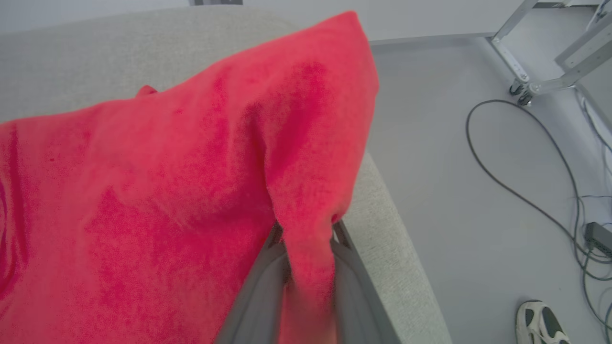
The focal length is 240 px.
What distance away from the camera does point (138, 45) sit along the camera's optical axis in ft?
0.762

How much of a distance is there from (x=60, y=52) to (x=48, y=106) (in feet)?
0.235

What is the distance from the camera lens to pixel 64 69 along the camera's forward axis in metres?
0.204

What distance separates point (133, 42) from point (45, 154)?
149 millimetres

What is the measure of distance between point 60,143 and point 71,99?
7.2 centimetres

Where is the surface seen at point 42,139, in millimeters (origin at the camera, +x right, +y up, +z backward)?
(-172, 21, -146)

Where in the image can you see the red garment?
(168, 191)

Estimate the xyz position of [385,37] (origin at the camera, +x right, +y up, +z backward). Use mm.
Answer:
(221, 373, -644)

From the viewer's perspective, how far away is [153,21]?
0.833 ft

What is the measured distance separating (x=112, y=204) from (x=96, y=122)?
5.6 centimetres

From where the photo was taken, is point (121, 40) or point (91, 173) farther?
point (121, 40)

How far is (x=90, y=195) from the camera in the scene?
0.459ft

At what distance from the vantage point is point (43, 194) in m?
0.142

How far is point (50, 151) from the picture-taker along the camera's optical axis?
14.6cm

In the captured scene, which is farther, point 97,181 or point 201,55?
point 201,55

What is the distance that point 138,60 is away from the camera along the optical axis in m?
0.223

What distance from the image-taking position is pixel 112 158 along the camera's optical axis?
14.3 cm
